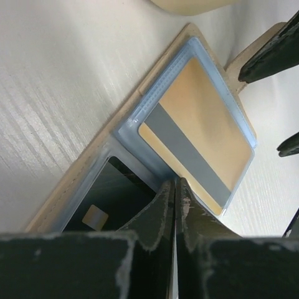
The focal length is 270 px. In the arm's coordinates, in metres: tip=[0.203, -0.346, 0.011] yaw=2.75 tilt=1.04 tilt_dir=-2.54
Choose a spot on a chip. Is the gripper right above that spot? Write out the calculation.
Chip: pixel (95, 217)
Where the gripper would land: (168, 182)
Error right in the picture ~ -0.048 m
Error up in the picture ~ -0.008 m
Picture right, in the arm's axes = (cos(yaw), sin(yaw)) = (cos(2.75), sin(2.75)) = (-0.924, 0.382)
Picture up, in the arm's axes = (-sin(yaw), cos(yaw)) = (-0.382, -0.924)
Move = error right * picture right + error up * picture up = -0.048 * (-0.924, 0.382) + (-0.008) * (-0.382, -0.924) = (0.047, -0.011) m
Goal = tip + move = (0.203, -0.346) + (0.047, -0.011) = (0.250, -0.357) m
Length of the move = sqrt(0.047**2 + (-0.011)**2) = 0.048 m
Lined up (within 0.02 m)? 0.048 >= 0.02, so no
